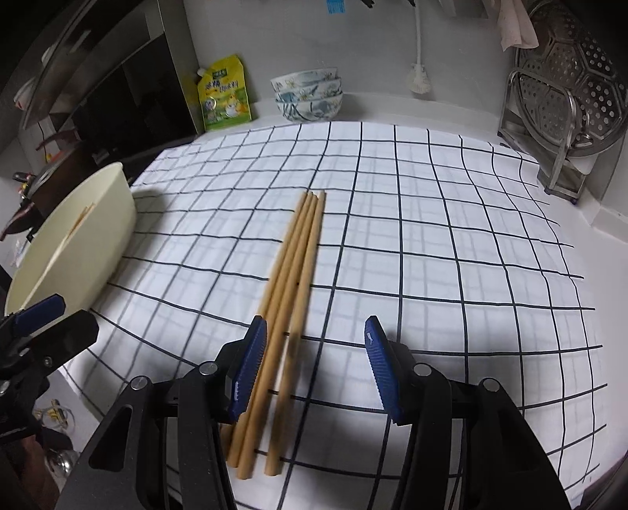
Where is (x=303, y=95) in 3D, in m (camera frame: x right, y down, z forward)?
(-0.018, -0.259, 0.297)

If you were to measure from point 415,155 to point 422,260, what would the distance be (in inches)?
6.88

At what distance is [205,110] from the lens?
0.431 meters

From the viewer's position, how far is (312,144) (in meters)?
0.304

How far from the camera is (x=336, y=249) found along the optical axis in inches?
7.34

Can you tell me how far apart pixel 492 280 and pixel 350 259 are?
0.115 m

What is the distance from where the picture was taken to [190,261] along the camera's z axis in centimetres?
19.9

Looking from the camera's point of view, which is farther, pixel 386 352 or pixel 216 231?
pixel 216 231

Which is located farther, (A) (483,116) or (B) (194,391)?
(A) (483,116)

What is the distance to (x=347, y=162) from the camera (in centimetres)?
27.0

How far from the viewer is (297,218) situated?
211mm

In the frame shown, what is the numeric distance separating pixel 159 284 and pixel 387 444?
215 mm

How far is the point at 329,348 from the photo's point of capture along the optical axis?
0.459 ft

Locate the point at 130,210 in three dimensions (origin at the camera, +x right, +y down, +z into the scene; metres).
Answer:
(-0.230, -0.070, 0.228)

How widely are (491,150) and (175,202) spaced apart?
1.402 feet

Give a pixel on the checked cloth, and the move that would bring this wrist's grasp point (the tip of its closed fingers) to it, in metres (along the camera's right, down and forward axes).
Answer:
[432,243], offset (0.094, -0.056, 0.050)

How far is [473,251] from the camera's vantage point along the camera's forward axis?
16.9cm

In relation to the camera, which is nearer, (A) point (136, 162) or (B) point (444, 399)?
(B) point (444, 399)
